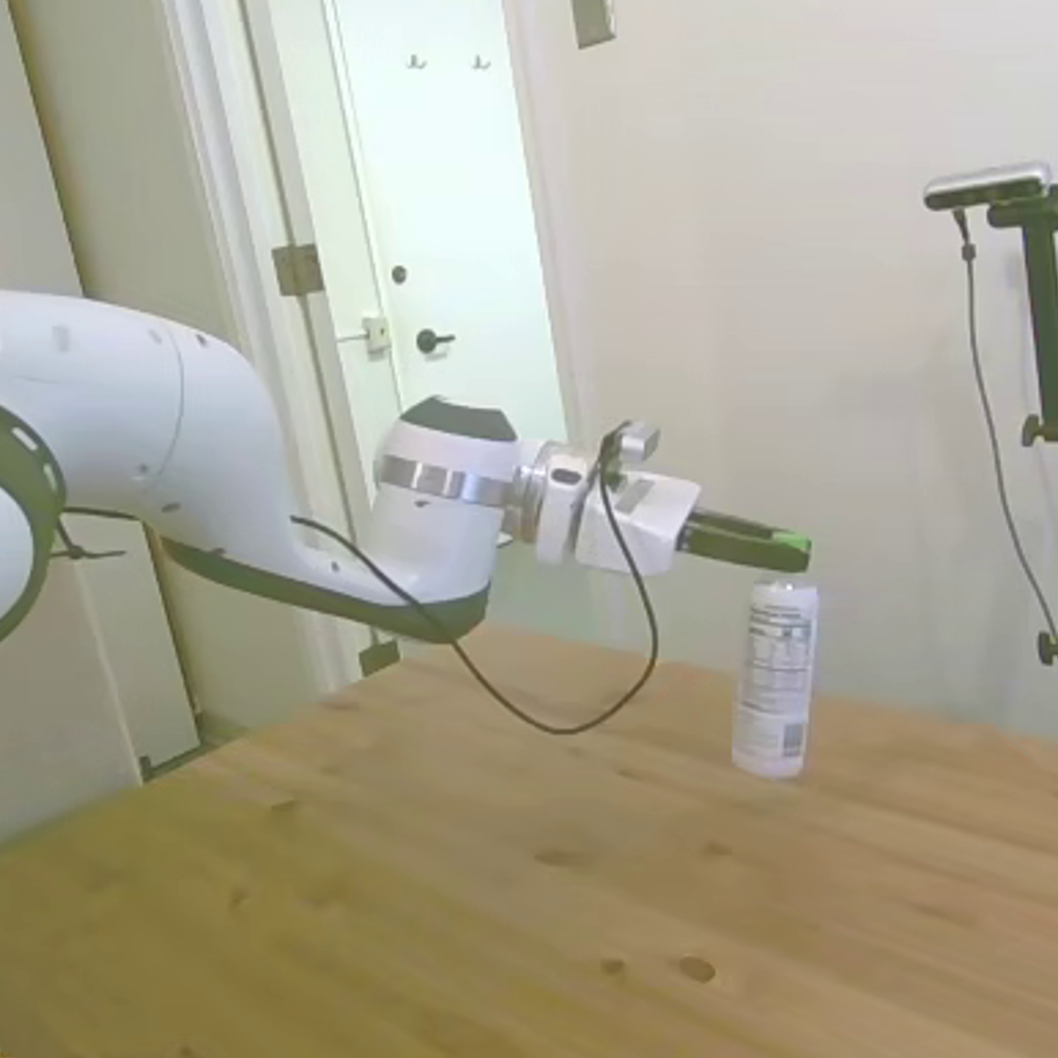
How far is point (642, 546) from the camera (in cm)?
78.6
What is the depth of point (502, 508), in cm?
80.0
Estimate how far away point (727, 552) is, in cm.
85.0
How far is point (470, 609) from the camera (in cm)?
78.8
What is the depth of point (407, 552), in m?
0.77
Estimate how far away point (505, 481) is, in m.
0.80
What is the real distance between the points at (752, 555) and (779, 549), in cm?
2.2
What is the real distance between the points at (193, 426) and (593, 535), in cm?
30.1
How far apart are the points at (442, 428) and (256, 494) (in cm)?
16.3
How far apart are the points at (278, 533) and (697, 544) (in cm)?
32.4
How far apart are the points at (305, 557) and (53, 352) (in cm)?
20.6
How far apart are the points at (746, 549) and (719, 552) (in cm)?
2.2
